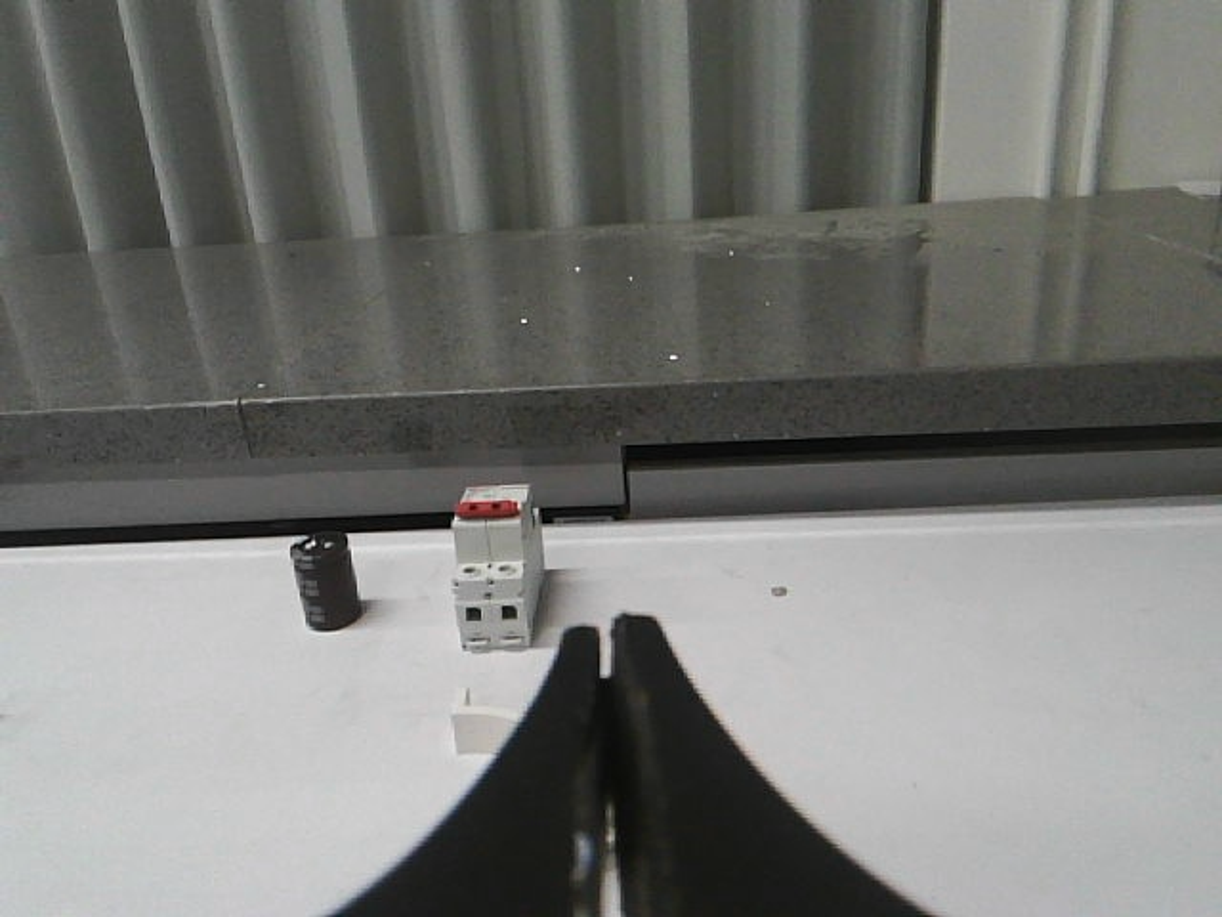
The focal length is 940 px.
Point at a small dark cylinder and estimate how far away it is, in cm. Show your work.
Location: (319, 554)
Endpoints: (315, 533), (337, 629)
Apparent size = sqrt((337 - 315)^2 + (629 - 533)^2) = 98 px
Actual size: about 5.2 cm
Distance = focal length * actual size / apparent size = 940 * 5.2 / 98 = 49.9 cm
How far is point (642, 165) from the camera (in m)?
1.074
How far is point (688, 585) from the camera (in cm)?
52.2
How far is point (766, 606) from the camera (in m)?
0.499
